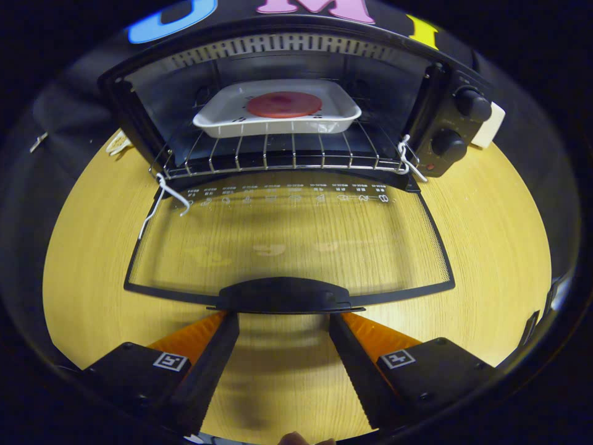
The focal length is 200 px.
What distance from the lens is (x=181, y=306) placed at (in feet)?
0.516

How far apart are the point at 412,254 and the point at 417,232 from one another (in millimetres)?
31

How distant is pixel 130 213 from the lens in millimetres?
217

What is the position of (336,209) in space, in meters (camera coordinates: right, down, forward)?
(0.042, -0.015, 0.206)

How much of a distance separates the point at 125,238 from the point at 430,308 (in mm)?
376

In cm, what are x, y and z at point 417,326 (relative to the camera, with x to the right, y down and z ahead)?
(12.1, 11.4, 14.7)

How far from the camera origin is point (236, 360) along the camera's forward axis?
5.22 inches

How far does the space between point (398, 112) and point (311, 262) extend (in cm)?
19.9

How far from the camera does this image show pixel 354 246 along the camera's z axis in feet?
0.617

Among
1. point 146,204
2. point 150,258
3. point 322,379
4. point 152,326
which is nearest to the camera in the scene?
point 322,379

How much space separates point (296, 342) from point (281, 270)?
0.076 metres

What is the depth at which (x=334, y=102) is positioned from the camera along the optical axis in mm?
187

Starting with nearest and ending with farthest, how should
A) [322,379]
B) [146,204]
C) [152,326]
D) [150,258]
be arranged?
1. [322,379]
2. [152,326]
3. [150,258]
4. [146,204]

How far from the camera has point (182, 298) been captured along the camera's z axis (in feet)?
0.509

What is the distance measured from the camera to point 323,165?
0.570 feet

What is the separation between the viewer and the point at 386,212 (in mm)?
207

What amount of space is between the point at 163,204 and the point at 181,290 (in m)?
0.128

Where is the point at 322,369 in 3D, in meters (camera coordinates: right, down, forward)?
(0.024, 0.143, 0.128)

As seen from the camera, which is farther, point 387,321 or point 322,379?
point 387,321

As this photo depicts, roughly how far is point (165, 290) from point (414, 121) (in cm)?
30.4

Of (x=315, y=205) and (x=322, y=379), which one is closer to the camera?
(x=322, y=379)

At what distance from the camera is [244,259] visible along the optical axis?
184mm
